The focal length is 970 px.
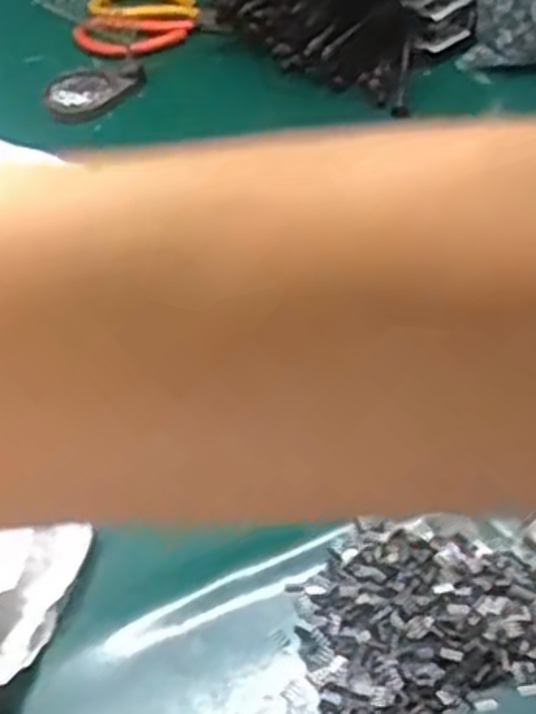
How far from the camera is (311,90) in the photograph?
760 mm

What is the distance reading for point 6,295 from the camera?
0.11m

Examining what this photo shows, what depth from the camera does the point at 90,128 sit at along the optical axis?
2.532ft

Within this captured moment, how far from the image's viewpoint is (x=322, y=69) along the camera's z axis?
2.462 feet

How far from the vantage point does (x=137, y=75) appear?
79.3cm

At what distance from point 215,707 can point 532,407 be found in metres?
0.36

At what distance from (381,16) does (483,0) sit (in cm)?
7.2

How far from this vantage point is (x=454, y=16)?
2.434ft

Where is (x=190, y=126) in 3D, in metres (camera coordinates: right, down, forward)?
(-0.062, -0.182, 0.771)

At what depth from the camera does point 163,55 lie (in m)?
0.81

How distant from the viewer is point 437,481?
0.573 feet

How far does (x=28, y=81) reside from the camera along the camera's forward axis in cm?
79.3

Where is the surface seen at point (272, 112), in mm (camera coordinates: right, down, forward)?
(2, -189, 762)

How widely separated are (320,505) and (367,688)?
33.3 cm

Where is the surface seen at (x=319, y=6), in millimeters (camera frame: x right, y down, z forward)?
(36, -254, 718)
